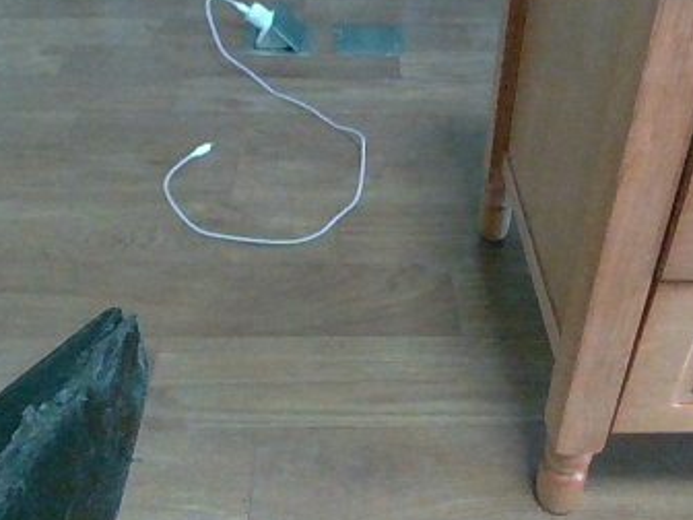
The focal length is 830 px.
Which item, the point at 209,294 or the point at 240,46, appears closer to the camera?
the point at 209,294

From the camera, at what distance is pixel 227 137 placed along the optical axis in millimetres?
1165

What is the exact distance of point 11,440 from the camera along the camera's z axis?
0.259 feet

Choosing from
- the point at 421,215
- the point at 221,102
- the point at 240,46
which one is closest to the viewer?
the point at 421,215

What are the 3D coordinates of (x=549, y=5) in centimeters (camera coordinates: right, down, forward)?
(16.3, -20.4, 63.8)

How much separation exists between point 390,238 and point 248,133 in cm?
31.4

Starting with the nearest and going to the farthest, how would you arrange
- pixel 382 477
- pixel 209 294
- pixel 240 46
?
pixel 382 477
pixel 209 294
pixel 240 46

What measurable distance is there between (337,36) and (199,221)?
0.58 m

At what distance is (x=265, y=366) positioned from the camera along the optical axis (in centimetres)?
82.6

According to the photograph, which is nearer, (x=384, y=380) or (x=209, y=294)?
(x=384, y=380)

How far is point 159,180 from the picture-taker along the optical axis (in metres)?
1.08

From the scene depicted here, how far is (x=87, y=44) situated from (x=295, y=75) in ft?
1.26

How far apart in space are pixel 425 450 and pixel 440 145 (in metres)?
0.53

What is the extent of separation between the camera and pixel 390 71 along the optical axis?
1.33 m

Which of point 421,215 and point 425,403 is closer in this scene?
point 425,403

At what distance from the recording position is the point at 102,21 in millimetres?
1495

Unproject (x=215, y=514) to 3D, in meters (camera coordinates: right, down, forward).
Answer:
(-0.106, 0.206, 0.698)

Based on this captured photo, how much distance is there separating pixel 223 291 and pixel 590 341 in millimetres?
473

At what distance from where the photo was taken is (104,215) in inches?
40.16

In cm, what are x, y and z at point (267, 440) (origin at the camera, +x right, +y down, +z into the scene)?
(-7.0, 15.9, 75.6)

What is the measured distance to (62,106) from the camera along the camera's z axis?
1.24 meters

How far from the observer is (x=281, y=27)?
56.52 inches
